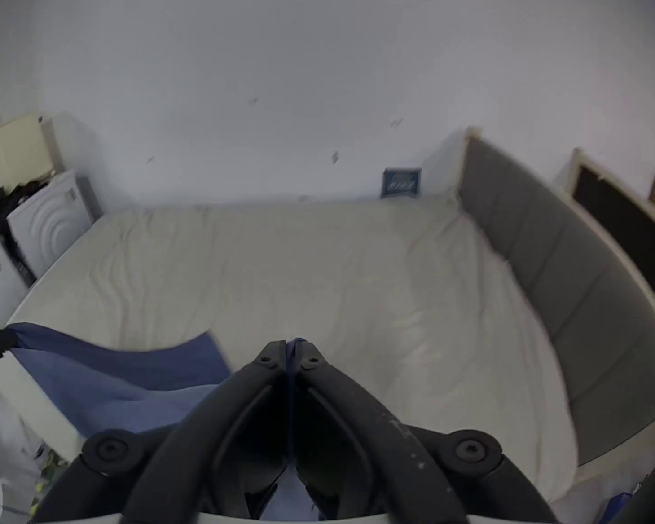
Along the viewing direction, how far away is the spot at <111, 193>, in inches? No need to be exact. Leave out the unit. 47
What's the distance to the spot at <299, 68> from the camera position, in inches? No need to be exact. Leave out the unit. 33
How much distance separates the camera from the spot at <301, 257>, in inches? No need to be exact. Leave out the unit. 33
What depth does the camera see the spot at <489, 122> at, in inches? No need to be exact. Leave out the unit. 36
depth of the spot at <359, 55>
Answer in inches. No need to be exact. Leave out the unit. 31
